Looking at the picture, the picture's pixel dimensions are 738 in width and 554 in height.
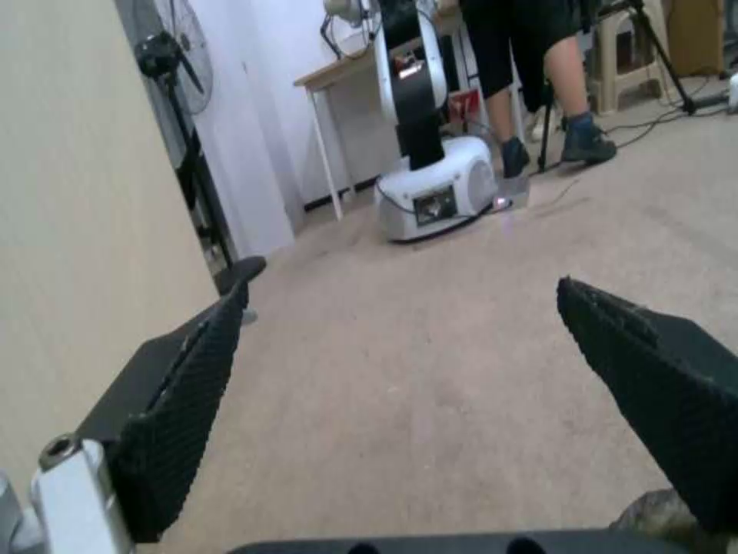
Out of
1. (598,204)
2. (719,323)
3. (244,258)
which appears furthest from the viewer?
(244,258)

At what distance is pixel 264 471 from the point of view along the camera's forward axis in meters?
0.856

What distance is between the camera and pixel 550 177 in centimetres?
169.9

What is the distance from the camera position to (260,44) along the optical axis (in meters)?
2.498

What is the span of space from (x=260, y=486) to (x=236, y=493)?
0.199 feet

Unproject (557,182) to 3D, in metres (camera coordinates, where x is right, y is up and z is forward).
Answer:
(0.819, 0.305, 1.619)

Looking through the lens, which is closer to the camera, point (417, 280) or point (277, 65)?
point (417, 280)

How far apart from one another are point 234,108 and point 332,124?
0.690 m

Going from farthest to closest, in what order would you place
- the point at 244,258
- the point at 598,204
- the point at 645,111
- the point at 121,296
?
the point at 244,258
the point at 645,111
the point at 598,204
the point at 121,296

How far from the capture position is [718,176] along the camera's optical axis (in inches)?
46.28

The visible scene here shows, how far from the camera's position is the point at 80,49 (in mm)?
1135

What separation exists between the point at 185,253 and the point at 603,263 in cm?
140.4

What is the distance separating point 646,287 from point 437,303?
53.2 cm

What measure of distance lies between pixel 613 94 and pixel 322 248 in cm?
177.4

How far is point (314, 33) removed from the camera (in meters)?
2.487

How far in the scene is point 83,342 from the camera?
3.119 ft

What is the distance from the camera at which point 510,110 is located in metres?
1.906

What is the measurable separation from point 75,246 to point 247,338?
637mm

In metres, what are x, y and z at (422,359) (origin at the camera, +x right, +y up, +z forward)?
(0.142, -0.160, 0.978)

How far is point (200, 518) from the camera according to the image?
2.636 ft

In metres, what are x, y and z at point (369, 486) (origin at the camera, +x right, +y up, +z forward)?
(0.003, -0.300, 0.719)

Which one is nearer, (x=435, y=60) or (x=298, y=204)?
(x=435, y=60)

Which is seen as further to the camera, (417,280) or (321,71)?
(321,71)
